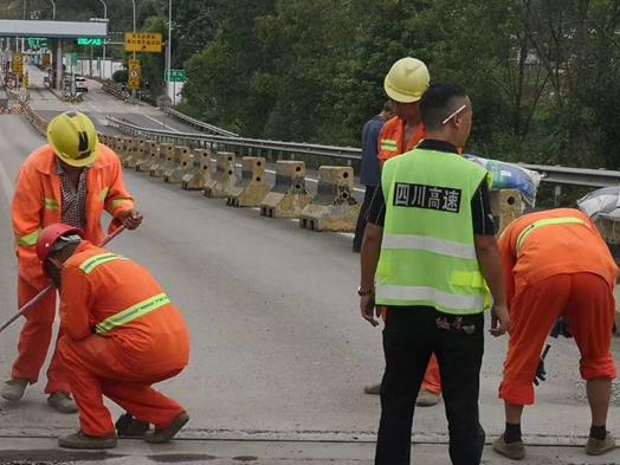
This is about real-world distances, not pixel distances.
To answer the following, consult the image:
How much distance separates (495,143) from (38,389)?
2905cm

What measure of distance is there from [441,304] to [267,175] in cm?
2862

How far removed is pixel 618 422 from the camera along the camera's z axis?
21.1 ft

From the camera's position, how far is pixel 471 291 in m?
4.67

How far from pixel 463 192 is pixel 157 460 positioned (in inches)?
83.9

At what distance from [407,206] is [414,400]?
81 cm

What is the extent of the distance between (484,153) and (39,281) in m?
28.4

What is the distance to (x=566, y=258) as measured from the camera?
537 centimetres

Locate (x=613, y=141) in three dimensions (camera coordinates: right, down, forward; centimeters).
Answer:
(749, -225, 2841)

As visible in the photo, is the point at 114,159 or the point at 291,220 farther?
the point at 291,220

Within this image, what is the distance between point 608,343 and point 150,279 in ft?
7.66

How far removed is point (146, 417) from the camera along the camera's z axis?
597cm

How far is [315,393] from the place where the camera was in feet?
23.4

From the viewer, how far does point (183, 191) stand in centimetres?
2512

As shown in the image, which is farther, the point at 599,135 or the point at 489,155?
the point at 489,155

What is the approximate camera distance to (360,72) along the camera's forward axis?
45.2 m

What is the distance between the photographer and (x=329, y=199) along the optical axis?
16414 millimetres

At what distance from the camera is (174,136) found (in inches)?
1979

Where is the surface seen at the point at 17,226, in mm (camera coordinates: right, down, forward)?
(-1692, -35, 6724)

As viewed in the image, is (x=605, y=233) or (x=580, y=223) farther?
(x=605, y=233)

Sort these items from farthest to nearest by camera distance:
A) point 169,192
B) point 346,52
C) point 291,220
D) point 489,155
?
point 346,52, point 489,155, point 169,192, point 291,220

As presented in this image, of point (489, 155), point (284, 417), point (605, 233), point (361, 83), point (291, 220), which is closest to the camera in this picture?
point (284, 417)

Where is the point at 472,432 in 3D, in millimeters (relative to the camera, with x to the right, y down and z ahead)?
(665, 817, 4733)
